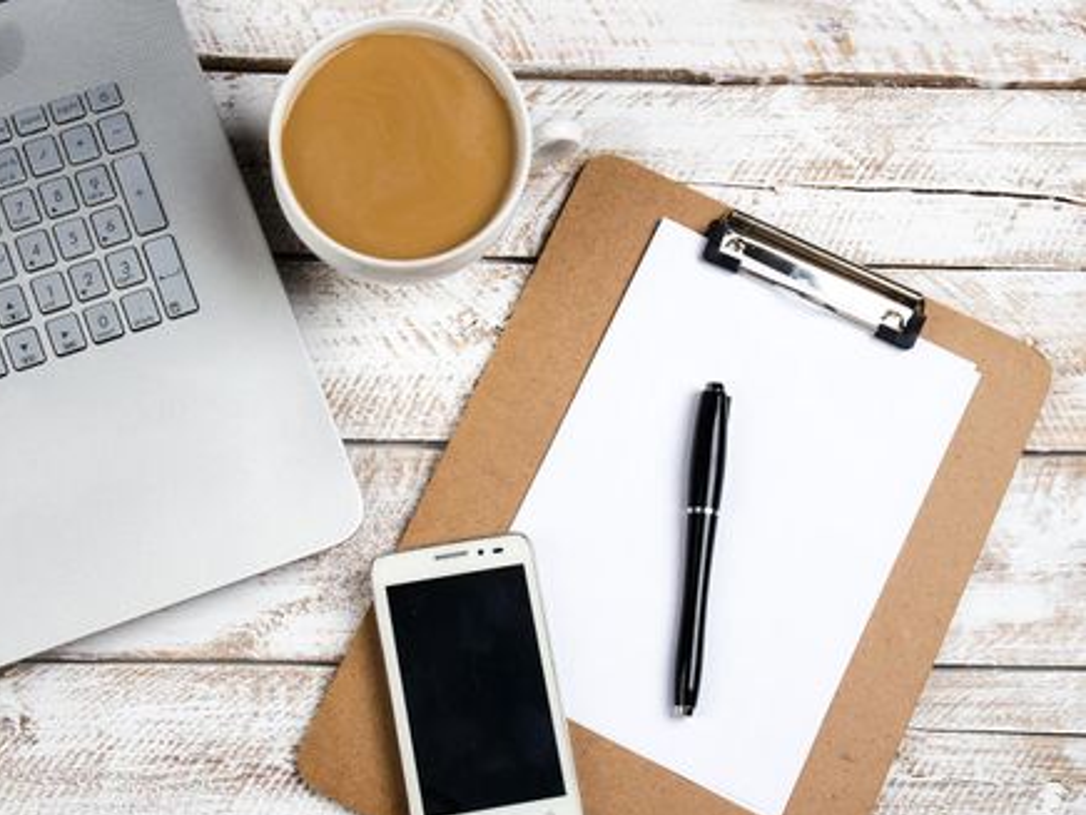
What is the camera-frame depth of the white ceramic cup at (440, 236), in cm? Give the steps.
Opposite edges: (268, 148), (535, 148)
Physical size across the view ≈ 11.9 cm
Size in pixels = 535 - 268 = 267 px
Focal length ≈ 1260 px
Depth = focal length * physical size / size in pixels = 1260 * 11.9 / 267 = 56.2 cm
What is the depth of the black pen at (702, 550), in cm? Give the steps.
Opposite edges: (715, 383), (681, 715)
Physical size across the view ≈ 17.0 cm
Size in pixels = sqrt((715 - 681)^2 + (715 - 383)^2) = 334 px
Depth = focal length * physical size / size in pixels = 1260 * 17.0 / 334 = 64.1 cm
